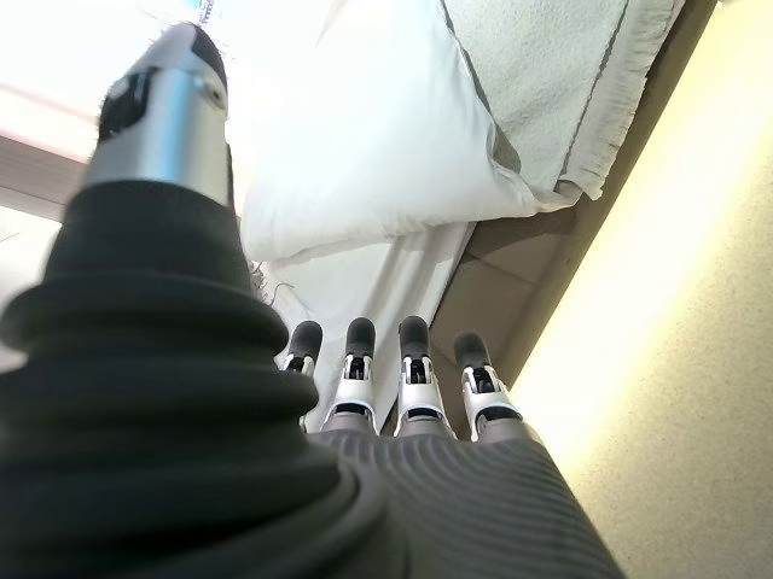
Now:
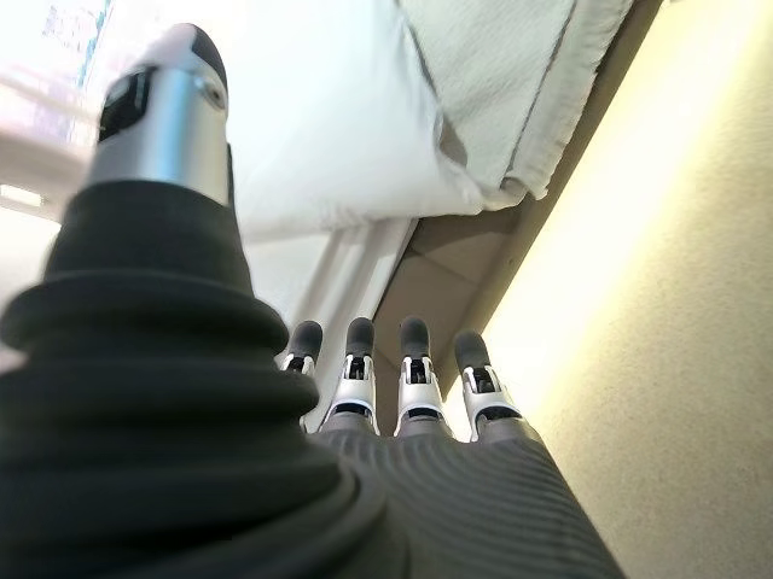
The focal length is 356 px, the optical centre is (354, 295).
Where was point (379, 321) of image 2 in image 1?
[436, 324]
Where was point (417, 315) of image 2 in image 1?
[475, 315]
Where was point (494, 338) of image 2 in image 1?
[555, 338]
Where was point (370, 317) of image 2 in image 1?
[429, 319]
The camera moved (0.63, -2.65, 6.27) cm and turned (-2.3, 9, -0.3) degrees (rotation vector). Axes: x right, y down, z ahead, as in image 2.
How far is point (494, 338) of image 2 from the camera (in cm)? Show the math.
Same point in image 1: (555, 338)
Lens distortion: small
Without the rotation = (555, 338) rotated by (2.3, -9, 0.3) degrees = (486, 322)
Disparity in y = 322 − 338 = -16 px
Pixels from centre = 322 − 295 = 27 px
Depth = (focal length × move down − pixels from centre × move ahead) ÷ disparity = (356 × (-2.65) − 27 × 6.27) ÷ (-16) = (-943.4 − 169.29) ÷ (-16) = -1112.69 ÷ (-16) = 69.5 cm
